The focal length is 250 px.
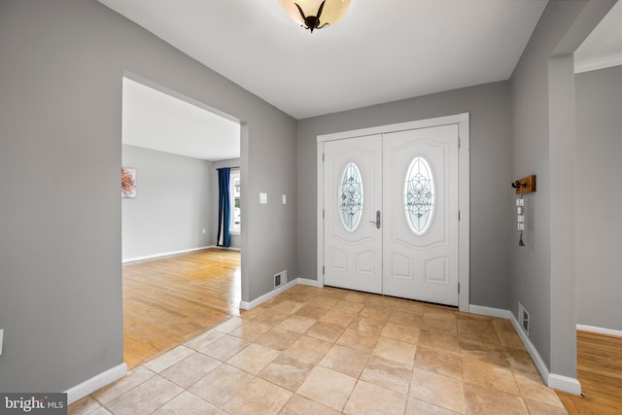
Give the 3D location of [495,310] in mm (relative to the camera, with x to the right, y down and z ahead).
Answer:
(2019, 1129, 2688)

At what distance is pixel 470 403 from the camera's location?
1.49 metres

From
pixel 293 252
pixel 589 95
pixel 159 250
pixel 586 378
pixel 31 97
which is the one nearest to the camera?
pixel 31 97

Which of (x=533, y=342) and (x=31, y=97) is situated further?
(x=533, y=342)

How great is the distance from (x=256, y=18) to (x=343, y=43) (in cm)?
73

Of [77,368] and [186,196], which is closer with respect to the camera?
[77,368]

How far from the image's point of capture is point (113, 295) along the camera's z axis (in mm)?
1714

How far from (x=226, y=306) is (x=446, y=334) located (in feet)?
7.86

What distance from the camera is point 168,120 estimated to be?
3.94 meters

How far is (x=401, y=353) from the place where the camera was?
202 centimetres

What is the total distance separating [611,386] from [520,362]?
46 cm

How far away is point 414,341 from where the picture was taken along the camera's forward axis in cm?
219

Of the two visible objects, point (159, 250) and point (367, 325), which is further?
point (159, 250)

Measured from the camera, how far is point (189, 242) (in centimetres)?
681

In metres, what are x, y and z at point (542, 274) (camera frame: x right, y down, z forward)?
(1.65, 0.48, 1.75)

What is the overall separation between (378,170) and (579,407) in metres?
2.57

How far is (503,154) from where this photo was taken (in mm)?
2650

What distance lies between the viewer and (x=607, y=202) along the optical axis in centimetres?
223

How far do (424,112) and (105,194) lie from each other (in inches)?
129

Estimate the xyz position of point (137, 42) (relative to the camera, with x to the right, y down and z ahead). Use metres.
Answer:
(-1.31, -1.25, 1.85)

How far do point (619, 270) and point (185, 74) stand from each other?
4269 mm

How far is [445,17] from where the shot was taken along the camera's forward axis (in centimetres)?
179

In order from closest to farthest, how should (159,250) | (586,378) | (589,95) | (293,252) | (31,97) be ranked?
(31,97) < (586,378) < (589,95) < (293,252) < (159,250)
